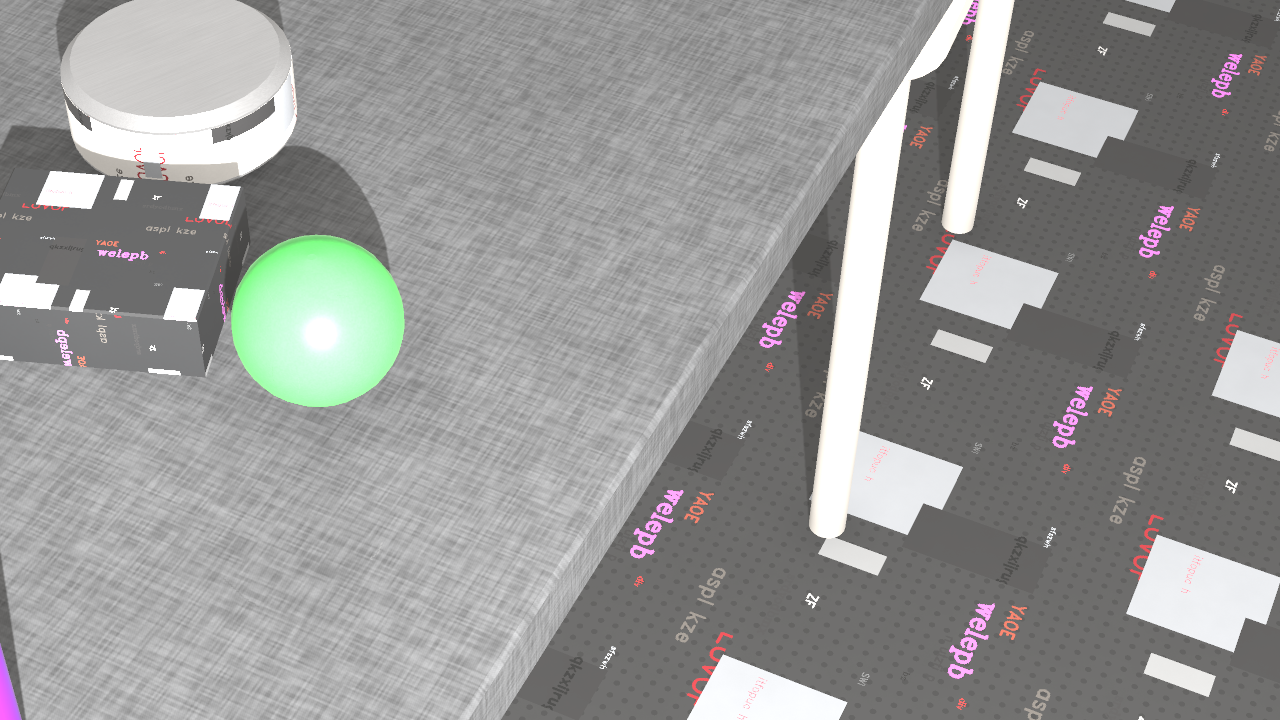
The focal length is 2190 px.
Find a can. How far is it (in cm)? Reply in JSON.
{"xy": [180, 90], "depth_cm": 79.8}
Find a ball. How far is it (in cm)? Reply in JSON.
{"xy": [317, 320], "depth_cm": 69.5}
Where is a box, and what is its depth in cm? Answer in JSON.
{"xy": [117, 270], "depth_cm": 73.9}
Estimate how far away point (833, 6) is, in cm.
90.7
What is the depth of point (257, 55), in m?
0.81
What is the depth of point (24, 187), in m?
0.77
